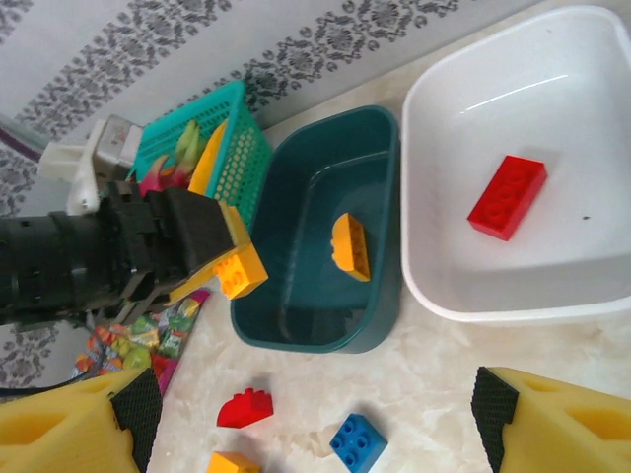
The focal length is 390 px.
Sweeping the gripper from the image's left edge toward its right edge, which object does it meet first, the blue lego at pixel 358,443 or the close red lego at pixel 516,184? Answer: the blue lego
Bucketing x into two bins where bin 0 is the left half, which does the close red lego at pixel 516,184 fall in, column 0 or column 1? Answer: column 1
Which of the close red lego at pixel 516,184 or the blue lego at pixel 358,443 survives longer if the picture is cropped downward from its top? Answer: the blue lego
